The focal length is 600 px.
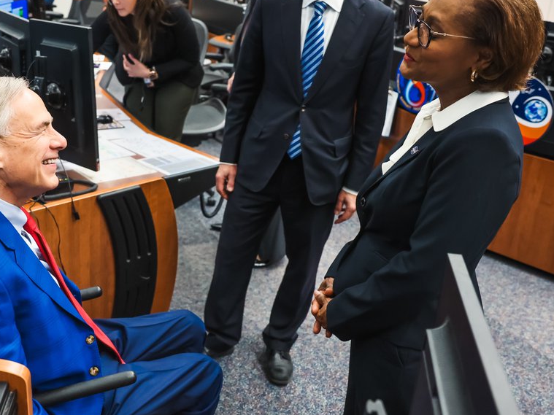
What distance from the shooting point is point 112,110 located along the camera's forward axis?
116 inches

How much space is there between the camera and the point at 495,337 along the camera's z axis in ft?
9.16

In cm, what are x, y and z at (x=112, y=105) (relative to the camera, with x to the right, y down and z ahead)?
(-86, -53, 304)

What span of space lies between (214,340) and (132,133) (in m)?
0.99

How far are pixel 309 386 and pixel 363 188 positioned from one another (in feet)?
3.97

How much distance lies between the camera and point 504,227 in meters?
3.42

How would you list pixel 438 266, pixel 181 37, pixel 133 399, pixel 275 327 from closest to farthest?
pixel 438 266
pixel 133 399
pixel 275 327
pixel 181 37

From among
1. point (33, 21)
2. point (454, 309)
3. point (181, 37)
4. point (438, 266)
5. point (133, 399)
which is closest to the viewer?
point (454, 309)

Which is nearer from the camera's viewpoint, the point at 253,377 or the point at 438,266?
the point at 438,266

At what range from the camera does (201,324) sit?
1.84 m

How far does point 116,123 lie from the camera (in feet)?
9.06

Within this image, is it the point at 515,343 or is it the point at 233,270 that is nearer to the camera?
the point at 233,270

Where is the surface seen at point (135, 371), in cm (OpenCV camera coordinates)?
(-35, 41, 148)

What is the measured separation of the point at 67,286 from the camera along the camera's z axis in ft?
4.71

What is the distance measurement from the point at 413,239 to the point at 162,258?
4.29 feet

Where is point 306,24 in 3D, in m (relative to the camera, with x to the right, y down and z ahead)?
(0.10, -0.60, 1.94)

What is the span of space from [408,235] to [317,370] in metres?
1.31

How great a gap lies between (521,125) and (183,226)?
6.33 feet

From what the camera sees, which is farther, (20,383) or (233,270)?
(233,270)

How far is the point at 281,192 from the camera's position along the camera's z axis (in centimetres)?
210

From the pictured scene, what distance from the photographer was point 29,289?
118 centimetres

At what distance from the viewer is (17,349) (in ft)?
3.69

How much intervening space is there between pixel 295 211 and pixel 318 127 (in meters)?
0.33
